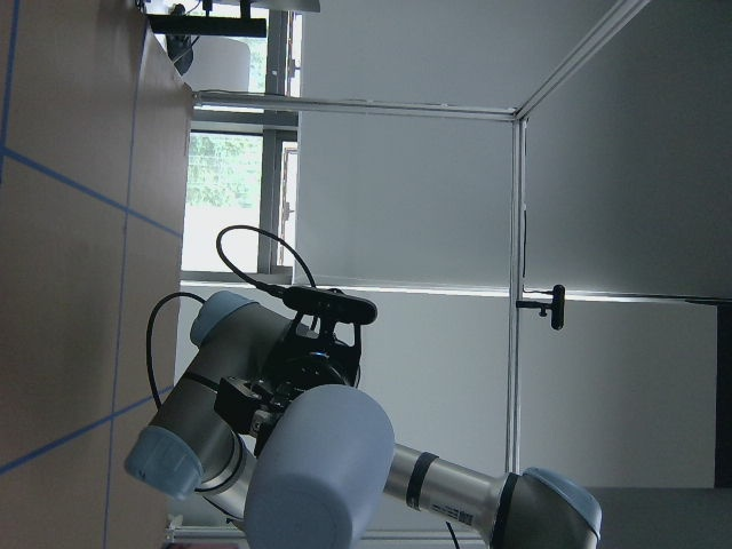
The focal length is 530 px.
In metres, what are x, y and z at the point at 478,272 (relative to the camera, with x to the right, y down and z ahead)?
(0.544, -0.019, 2.566)

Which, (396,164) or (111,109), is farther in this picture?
(396,164)

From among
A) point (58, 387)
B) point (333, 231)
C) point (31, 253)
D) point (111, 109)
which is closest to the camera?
point (31, 253)

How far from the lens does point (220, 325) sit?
58.9 cm

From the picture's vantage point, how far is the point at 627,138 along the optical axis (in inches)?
106.74

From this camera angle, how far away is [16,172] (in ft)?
2.164

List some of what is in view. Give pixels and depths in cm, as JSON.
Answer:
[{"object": "cup", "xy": [320, 476], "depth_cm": 25.9}]

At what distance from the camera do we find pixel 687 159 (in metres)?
2.740

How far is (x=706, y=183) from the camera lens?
274.4 cm

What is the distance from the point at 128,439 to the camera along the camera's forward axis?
42.85 inches

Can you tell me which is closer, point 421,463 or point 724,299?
point 421,463

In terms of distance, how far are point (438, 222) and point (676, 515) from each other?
74.89 inches

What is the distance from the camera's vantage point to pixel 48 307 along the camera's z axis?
29.74 inches

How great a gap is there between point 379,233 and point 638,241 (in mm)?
1333

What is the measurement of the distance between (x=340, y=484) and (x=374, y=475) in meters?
0.036

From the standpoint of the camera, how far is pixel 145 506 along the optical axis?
4.004 ft

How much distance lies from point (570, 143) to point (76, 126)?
2.427 meters

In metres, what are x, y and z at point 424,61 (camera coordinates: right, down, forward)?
(0.295, -1.082, 2.663)
